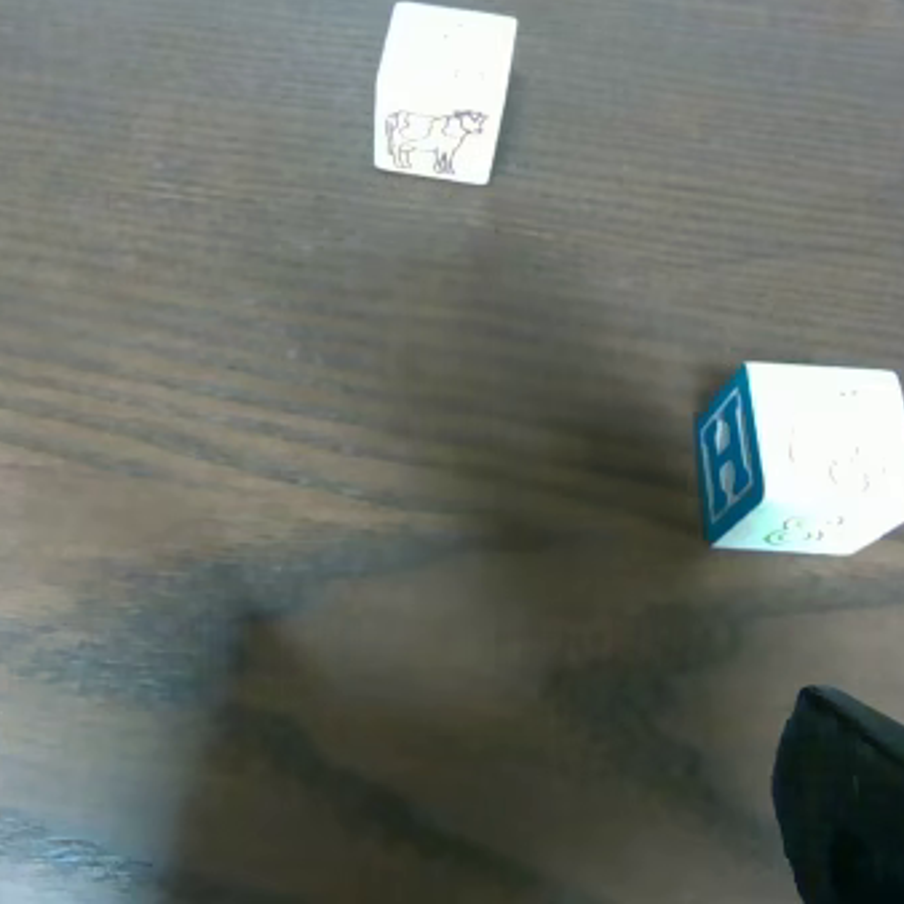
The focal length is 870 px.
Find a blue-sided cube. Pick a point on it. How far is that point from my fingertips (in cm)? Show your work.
Where the fingertips would meet: pixel (363, 732), depth: about 9.5 cm
Blue-sided cube: pixel (726, 434), depth: about 17.9 cm
Forward = object depth - fingertip depth = 17.9 - 9.5 = 8.4 cm
Right of the fingertips: about 7.4 cm
Down from the fingertips: about -3.2 cm
Straight-line distance = sqrt(forward^2 + right^2 + down^2) = sqrt(8.4^2 + 7.4^2 + (-3.2)^2) = 11.6 cm
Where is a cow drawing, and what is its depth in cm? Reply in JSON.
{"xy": [415, 132], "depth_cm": 21.4}
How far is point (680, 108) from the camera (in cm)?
24.2
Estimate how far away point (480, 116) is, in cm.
20.5
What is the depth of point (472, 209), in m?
0.225
